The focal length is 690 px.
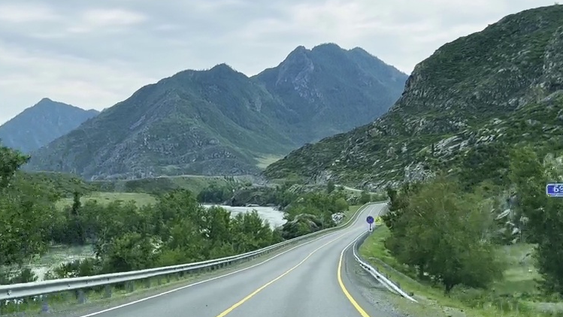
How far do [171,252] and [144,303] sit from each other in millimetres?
46342

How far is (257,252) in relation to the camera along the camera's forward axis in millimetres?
62650

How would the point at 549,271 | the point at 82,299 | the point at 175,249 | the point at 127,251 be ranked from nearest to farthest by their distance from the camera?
1. the point at 82,299
2. the point at 549,271
3. the point at 127,251
4. the point at 175,249

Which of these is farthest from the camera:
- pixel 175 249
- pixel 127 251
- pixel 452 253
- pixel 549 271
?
pixel 175 249

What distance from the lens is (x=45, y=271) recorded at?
2363 inches

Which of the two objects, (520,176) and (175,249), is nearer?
(520,176)

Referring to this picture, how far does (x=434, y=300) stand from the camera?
1025 inches

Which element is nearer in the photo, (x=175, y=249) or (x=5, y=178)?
(x=5, y=178)

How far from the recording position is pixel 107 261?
59.6m

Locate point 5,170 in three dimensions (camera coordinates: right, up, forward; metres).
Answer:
(-11.06, -0.48, 26.75)

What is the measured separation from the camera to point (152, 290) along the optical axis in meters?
26.4

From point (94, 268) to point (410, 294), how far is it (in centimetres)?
3515

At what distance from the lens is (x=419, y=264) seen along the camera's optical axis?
51.5m

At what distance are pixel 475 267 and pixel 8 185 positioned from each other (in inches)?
1195

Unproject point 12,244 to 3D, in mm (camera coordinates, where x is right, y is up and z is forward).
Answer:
(-10522, -3376, 26170)

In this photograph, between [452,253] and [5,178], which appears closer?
[5,178]

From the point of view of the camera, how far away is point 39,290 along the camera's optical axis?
16183 millimetres

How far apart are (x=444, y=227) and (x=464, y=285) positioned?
243 inches

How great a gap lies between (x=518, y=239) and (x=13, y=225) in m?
57.6

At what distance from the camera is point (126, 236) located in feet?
206

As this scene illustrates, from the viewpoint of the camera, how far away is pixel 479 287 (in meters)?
48.3

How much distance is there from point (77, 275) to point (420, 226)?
25835 mm

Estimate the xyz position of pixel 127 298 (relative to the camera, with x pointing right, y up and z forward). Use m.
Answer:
(-4.97, -4.52, 21.91)
